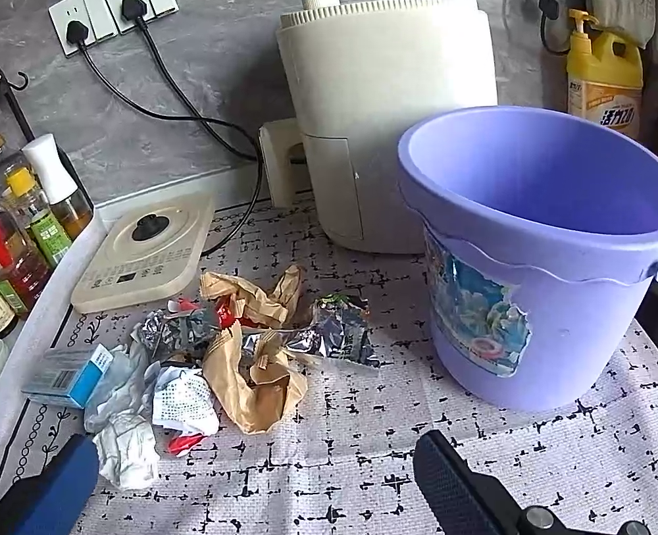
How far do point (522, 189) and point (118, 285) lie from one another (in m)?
0.430

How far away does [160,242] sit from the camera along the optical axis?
484mm

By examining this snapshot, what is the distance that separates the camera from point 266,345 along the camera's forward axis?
0.317 meters

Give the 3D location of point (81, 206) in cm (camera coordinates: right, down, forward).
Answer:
(-36.7, -10.4, 52.8)

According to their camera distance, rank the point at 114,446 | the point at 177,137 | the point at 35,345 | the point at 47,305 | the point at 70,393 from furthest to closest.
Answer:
the point at 177,137
the point at 47,305
the point at 35,345
the point at 70,393
the point at 114,446

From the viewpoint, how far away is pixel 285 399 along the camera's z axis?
26.9cm

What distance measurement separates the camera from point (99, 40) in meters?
0.424

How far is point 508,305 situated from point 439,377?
0.119m

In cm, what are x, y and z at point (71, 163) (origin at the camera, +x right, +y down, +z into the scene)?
(-38.5, -17.5, 51.9)

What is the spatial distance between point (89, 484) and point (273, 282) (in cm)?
33.8

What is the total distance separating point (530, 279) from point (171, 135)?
1.710ft

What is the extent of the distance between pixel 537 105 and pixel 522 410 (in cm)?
49.1

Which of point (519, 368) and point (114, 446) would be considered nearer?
point (519, 368)

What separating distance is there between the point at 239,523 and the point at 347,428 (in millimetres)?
102

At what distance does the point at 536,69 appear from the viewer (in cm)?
50.6

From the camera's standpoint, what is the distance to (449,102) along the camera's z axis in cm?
31.5

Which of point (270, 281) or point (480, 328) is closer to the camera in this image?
point (480, 328)

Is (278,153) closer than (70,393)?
No

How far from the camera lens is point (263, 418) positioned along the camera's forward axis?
0.274 metres

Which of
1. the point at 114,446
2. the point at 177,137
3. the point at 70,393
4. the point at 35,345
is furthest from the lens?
the point at 177,137

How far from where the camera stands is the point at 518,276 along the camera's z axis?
0.179 metres

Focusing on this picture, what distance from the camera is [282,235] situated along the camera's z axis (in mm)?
493

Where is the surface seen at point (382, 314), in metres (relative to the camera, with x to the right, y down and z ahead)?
(0.049, 0.042, 0.361)
